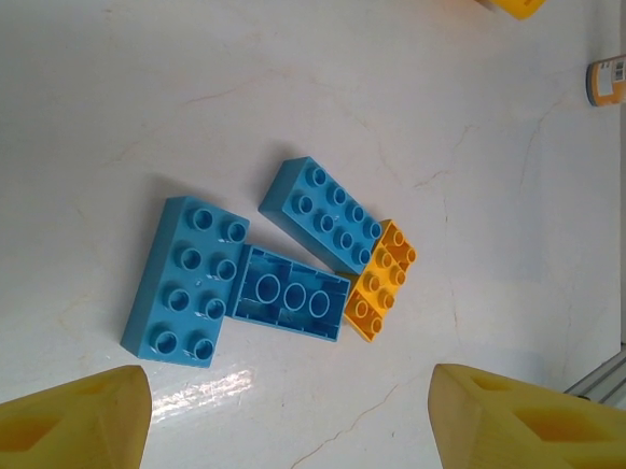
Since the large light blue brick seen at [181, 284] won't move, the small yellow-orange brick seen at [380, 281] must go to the left in the image to meet it.
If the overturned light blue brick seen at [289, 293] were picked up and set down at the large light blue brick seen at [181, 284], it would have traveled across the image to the left.
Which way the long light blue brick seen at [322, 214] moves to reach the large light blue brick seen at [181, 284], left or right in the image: left.
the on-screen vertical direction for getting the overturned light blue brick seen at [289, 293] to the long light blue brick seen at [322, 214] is up
